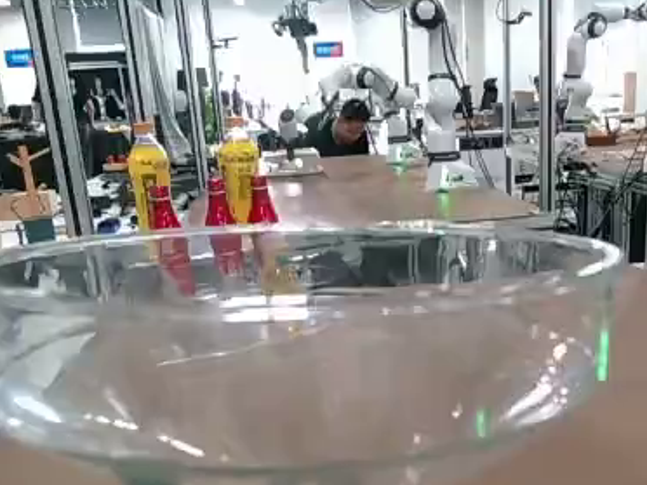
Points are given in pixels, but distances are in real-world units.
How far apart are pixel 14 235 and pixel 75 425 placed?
2.265 meters

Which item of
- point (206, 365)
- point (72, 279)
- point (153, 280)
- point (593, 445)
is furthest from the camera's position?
point (593, 445)

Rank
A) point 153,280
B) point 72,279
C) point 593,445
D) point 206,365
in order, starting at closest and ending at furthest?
point 206,365, point 72,279, point 153,280, point 593,445

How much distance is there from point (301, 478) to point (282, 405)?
0.041 ft

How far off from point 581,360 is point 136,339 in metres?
0.072

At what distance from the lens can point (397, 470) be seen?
0.101m

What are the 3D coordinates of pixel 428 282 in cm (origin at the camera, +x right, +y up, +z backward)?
(3.6, -1.4, -22.4)

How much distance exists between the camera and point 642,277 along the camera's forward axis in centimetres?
132.2

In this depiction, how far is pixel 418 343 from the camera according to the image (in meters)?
0.099

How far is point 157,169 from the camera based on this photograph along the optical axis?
3.581ft

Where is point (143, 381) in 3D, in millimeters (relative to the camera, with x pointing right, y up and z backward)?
(-26, -21, -102)

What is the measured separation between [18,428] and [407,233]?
0.483ft

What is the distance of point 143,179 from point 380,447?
40.89 inches

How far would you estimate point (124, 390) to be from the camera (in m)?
0.103

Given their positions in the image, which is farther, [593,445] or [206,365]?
[593,445]

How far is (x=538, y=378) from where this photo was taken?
4.20 inches

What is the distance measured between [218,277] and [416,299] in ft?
0.477

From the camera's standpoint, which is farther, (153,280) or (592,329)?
(153,280)

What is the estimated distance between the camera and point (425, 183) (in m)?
2.581

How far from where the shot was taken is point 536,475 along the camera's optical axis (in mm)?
679

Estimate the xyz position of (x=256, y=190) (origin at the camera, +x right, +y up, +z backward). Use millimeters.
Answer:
(-106, 83, -1133)

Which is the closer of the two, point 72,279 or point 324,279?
point 72,279

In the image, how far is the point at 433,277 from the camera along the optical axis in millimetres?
223
